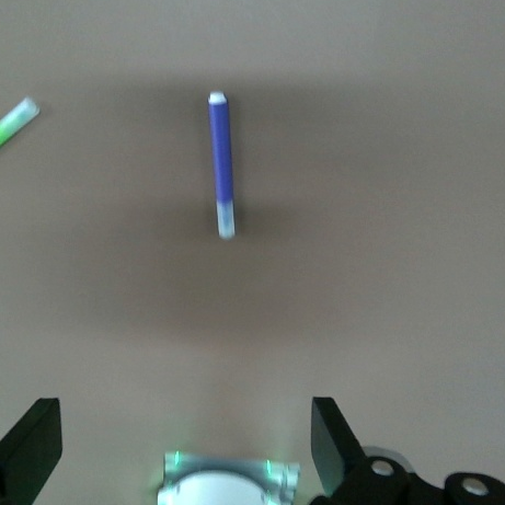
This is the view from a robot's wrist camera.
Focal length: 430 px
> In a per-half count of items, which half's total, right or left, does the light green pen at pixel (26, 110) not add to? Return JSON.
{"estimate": "right"}
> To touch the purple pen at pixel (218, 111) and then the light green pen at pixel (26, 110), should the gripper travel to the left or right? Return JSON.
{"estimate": "left"}
